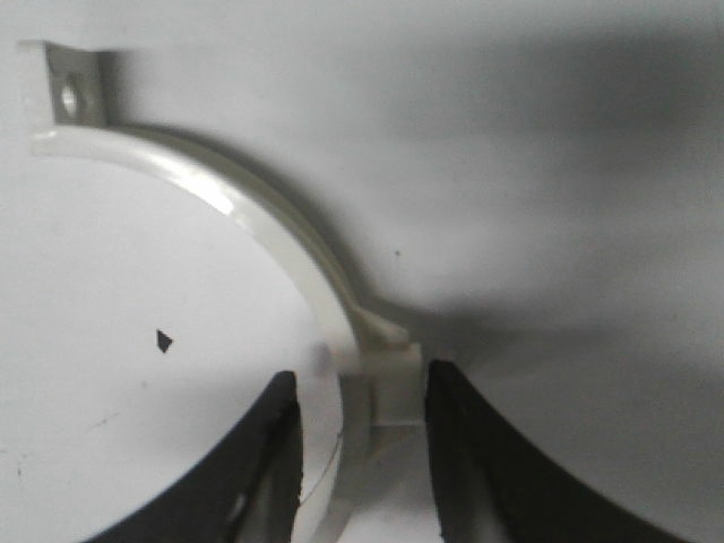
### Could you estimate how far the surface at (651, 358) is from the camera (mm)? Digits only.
136

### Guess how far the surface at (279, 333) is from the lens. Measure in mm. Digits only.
138

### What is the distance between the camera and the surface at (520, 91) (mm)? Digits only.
124

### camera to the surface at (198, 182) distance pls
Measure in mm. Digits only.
111

